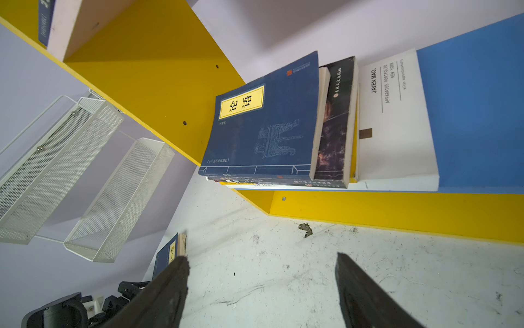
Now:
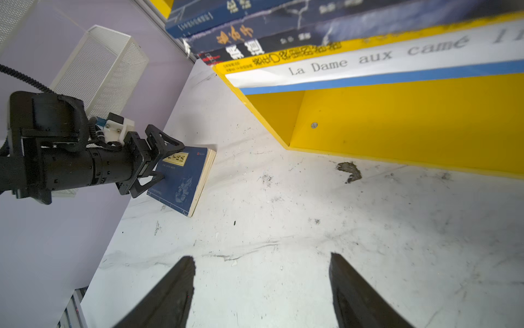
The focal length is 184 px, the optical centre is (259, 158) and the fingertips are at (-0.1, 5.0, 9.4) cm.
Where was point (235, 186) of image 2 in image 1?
[234, 245]
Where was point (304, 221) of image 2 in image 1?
[280, 267]
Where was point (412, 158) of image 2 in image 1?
[338, 220]
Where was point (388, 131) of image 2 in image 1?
[324, 202]
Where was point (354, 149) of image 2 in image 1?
[307, 214]
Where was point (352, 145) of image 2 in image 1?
[305, 212]
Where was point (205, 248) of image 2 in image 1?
[212, 298]
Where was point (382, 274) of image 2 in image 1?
[325, 298]
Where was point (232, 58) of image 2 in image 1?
[227, 181]
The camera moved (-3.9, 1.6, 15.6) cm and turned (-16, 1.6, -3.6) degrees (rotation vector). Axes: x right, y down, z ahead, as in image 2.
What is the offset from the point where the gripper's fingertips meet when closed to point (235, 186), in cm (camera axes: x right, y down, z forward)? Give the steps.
Same point in image 1: (234, 245)
Lens distortion: small
Corrected for the turn = (234, 245) rotated by (16, -1.6, 3.6) degrees = (228, 187)
Shift in x = 228 − 235 = -7 px, too small to triangulate
Estimated depth ≈ 32.7 cm
Right of the camera ≈ -4.2 cm
Down from the camera ≈ 4.7 cm
From the fingertips = (right, down, depth) − fingertips = (-4.2, 4.7, 32.7) − (-0.1, 5.0, 9.4) = (-4.1, -0.3, 23.3) cm
Is that point where the fingertips would close? no
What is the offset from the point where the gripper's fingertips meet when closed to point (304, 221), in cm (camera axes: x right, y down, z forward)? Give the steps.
Same point in image 1: (280, 267)
Lens distortion: small
Corrected for the turn = (280, 267) rotated by (16, -1.6, 3.6) degrees = (268, 207)
Shift in x = 268 − 304 = -36 px
Pixels from centre = 268 − 259 = 9 px
Depth = (focal length × move right − pixels from centre × move ahead) / shift = (184 × (-3.9) − 9 × 15.6) / (-36) = (-717.6 − 140.4) / (-36) = -858 / (-36) = 23.8 cm
Right of the camera ≈ 5.9 cm
Down from the camera ≈ 7.6 cm
From the fingertips = (right, down, depth) − fingertips = (5.9, 7.6, 23.8) − (-0.1, 5.0, 9.4) = (6.0, 2.6, 14.4) cm
Is that point where the fingertips would close? no
